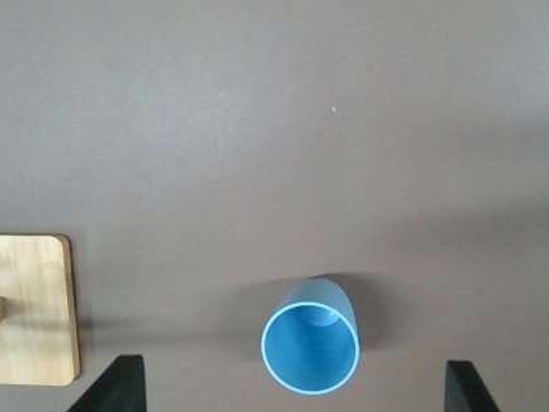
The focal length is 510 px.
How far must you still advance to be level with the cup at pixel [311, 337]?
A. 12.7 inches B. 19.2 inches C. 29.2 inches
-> A
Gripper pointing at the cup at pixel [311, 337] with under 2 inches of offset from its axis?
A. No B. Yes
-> A
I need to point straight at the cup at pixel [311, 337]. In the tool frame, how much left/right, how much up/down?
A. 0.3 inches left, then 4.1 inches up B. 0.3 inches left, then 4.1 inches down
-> B
